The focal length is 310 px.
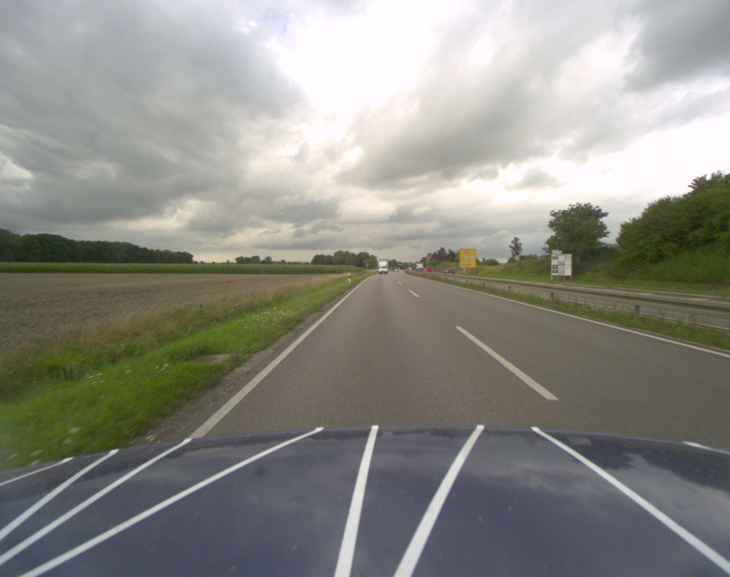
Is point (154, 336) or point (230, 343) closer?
point (230, 343)

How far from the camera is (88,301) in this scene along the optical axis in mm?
13902

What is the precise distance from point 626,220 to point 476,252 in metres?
38.8

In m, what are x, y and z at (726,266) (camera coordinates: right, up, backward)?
(26.14, 1.60, -21.50)

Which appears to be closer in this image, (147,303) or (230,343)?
(230,343)

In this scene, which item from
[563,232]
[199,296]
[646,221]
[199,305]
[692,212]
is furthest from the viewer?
[563,232]

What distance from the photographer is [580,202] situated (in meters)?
38.0

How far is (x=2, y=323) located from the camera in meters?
8.26

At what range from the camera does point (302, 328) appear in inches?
352

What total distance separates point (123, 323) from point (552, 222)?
145ft

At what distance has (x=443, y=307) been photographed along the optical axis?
39.3ft

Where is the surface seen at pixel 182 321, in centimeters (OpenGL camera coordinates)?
(-541, -95, -958)

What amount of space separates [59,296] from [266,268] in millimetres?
50991

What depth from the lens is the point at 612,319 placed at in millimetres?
8069

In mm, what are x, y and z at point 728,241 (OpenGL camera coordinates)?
(28370, 3678, -23134)

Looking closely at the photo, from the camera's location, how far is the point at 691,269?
23952 mm

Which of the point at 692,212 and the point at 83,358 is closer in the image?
the point at 83,358

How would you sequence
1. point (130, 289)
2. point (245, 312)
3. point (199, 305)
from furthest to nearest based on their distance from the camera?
point (130, 289), point (245, 312), point (199, 305)

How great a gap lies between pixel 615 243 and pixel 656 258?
7.26 metres

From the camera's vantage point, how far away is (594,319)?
28.7ft

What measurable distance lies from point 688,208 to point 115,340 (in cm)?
4034

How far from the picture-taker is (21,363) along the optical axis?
223 inches

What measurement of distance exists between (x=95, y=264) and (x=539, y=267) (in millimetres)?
83542
